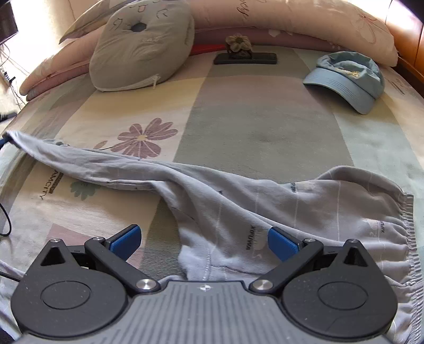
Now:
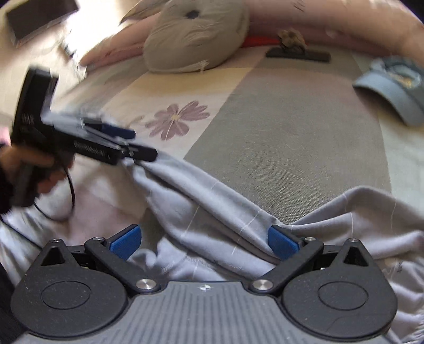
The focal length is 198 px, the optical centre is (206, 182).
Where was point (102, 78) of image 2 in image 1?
[47, 103]
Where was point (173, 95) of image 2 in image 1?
[131, 115]
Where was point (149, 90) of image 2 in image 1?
[103, 111]
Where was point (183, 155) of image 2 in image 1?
hidden
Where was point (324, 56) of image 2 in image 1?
[270, 57]
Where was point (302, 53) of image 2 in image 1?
[249, 57]
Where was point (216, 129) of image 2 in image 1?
[189, 145]
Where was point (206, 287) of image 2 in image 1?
on the gripper
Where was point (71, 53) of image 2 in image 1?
[10, 79]
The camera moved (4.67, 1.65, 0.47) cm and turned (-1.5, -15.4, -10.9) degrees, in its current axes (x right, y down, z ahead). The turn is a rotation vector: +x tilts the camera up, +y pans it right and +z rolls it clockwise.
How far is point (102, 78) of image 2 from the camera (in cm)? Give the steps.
Match in image 1: (47, 103)
Lens distortion: too large to triangulate
Depth by eye: about 71.0 cm
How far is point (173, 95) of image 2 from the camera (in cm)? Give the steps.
Match in image 1: (131, 115)
Lens distortion: too large to triangulate
Depth by eye: about 37.0 cm
